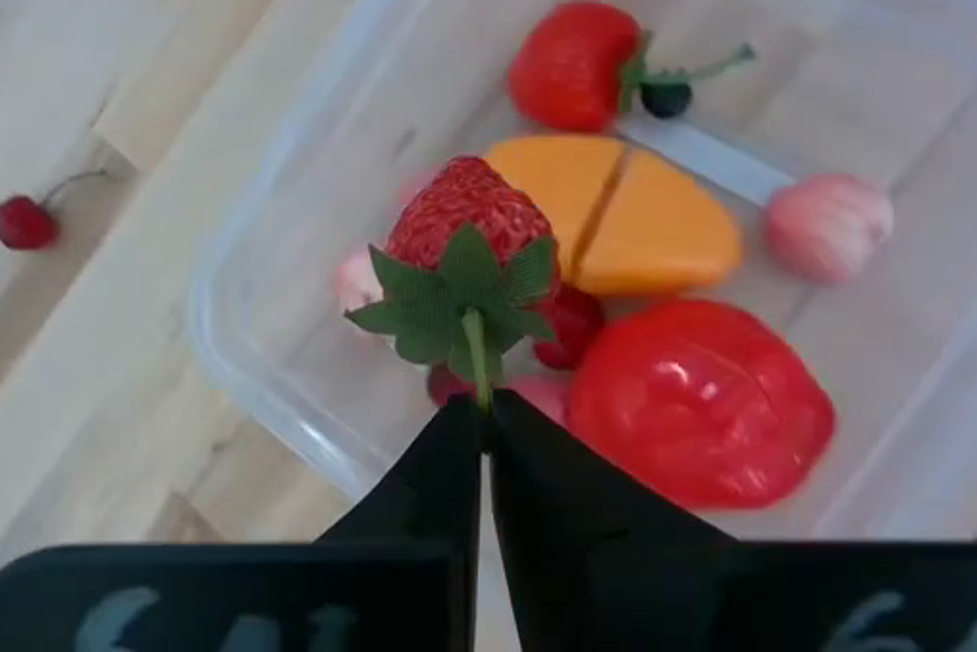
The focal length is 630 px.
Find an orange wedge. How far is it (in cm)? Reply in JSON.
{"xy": [629, 213], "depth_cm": 16.7}
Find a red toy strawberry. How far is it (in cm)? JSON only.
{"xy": [465, 224], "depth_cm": 10.3}
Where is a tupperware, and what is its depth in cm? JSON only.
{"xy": [247, 352], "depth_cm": 23.5}
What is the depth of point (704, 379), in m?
0.144
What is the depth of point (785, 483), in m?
0.136
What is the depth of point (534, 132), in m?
0.214
